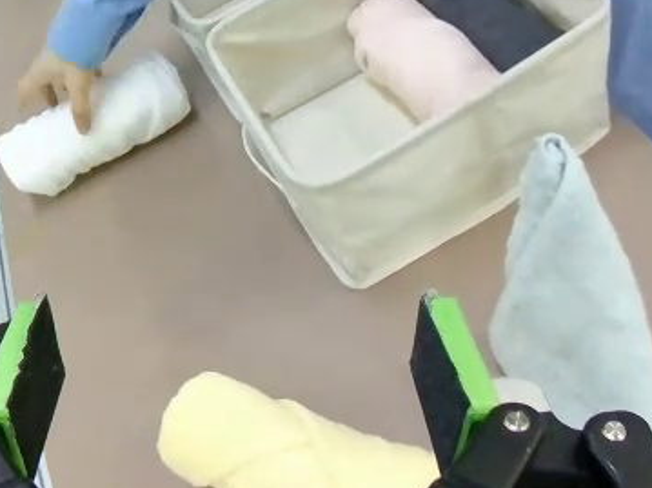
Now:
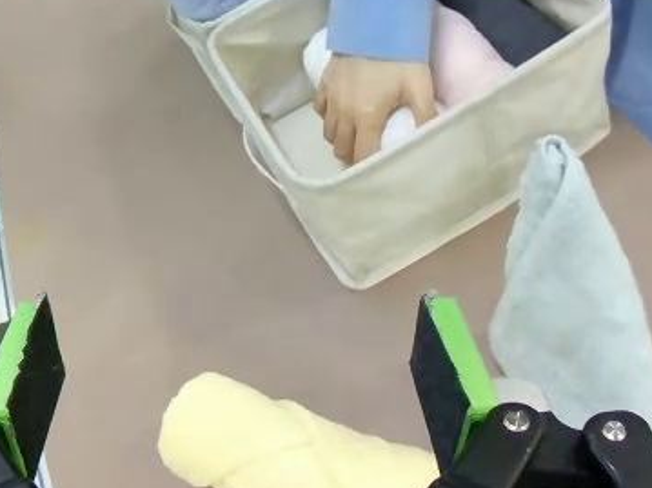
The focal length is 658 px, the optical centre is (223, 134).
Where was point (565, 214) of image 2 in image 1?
[565, 213]
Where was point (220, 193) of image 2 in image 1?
[220, 193]
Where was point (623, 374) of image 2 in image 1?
[623, 374]
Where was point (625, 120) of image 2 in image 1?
[626, 118]
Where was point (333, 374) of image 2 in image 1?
[333, 374]
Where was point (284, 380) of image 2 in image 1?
[284, 379]
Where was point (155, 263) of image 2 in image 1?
[155, 263]
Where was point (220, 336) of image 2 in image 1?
[220, 336]
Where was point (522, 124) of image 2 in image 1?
[520, 122]
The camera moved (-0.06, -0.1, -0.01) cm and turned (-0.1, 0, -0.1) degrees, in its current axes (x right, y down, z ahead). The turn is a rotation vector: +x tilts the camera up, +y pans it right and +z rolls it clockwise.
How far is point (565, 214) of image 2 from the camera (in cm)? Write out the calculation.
Match in image 1: (565, 213)
Lens distortion: too large to triangulate
Estimated depth ≈ 30.2 cm
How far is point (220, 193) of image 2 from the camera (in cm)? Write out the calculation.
Match in image 1: (220, 193)
Lens distortion: small
With the camera's turn undone = (220, 193) rotated by (0.1, 0, 0.1) degrees = (220, 192)
Shift in y = 192 − 193 = -1 px, too small to triangulate
Estimated depth ≈ 63.6 cm
